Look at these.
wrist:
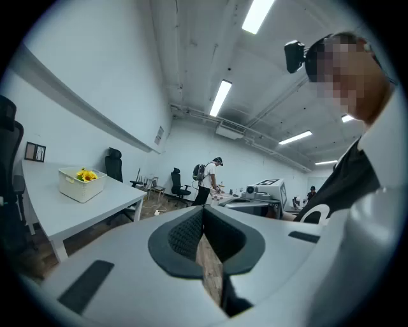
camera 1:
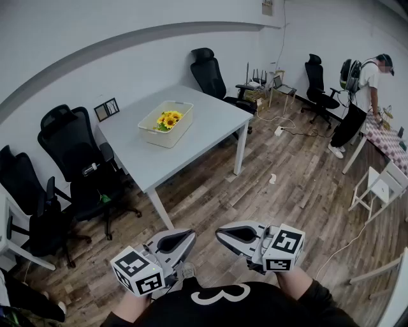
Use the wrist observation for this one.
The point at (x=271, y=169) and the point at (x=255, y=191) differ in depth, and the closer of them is the point at (x=255, y=191).
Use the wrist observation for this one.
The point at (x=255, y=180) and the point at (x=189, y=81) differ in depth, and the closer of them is the point at (x=189, y=81).
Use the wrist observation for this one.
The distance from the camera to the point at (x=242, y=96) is two hundred twenty centimetres.
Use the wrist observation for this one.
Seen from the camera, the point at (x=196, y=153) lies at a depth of three hundred fifty-three centimetres.
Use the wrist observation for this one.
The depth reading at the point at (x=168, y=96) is two hundred forty-five centimetres.
